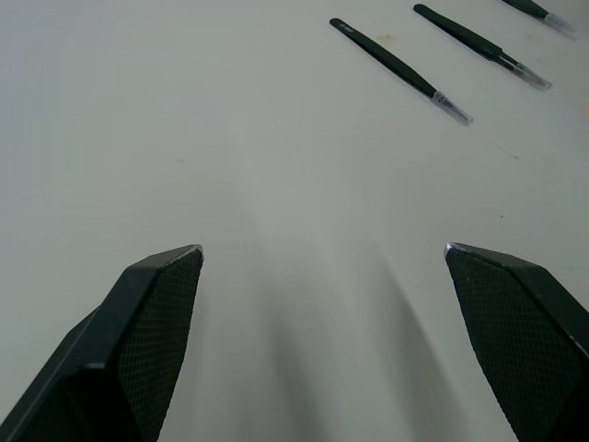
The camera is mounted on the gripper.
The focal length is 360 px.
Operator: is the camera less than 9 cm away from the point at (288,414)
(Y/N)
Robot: N.
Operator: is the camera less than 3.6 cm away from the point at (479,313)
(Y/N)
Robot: N.
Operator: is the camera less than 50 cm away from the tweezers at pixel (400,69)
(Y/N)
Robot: Y.
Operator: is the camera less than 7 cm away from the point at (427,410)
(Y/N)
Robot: N.
